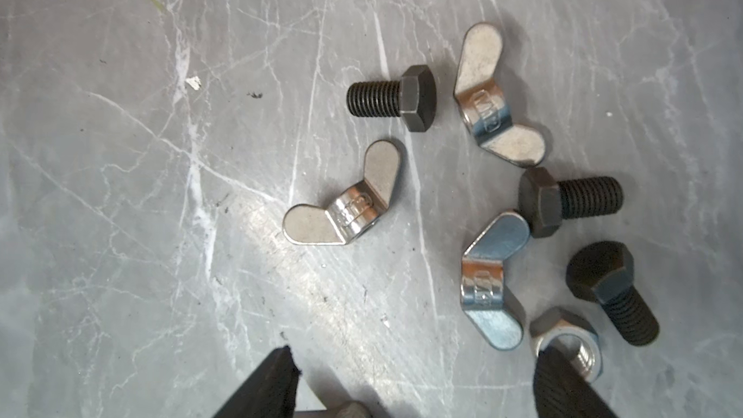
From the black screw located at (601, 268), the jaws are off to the left as seen in the photo.
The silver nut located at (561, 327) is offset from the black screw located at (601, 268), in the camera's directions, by 1 cm left, 2 cm down and 1 cm forward.
